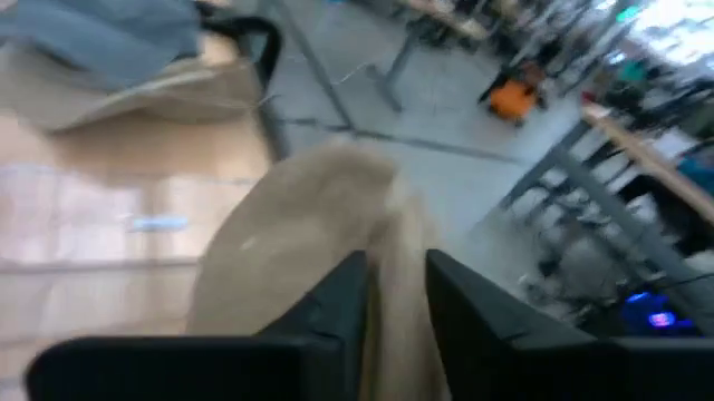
Tell me the sideways distance I'd have to cover to line up with the grey-blue cap. In cm, please.
=> 27.7 centimeters to the left, approximately.
depth from camera for the grey-blue cap
In cm, please.
=> Around 39.7 centimeters.
